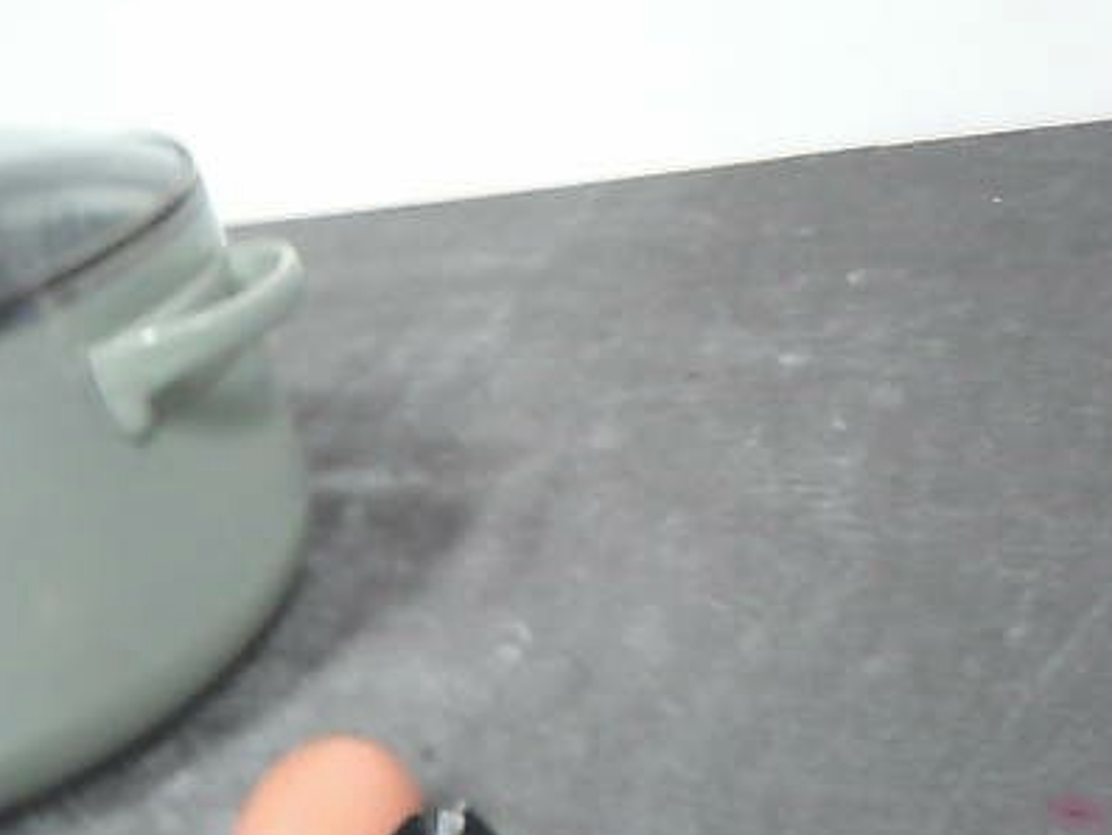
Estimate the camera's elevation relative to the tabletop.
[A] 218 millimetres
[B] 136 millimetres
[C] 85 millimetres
A

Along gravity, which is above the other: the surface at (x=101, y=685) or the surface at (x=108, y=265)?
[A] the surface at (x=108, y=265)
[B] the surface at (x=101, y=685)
A

